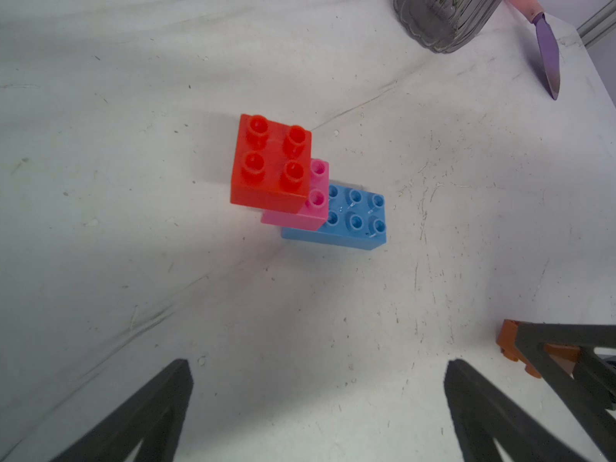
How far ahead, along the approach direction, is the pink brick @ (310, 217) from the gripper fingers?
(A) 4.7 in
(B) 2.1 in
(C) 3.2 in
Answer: (B)
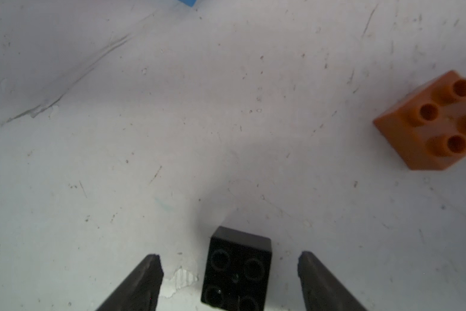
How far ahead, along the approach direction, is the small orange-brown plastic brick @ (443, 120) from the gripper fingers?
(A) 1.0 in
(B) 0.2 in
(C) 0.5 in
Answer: (A)
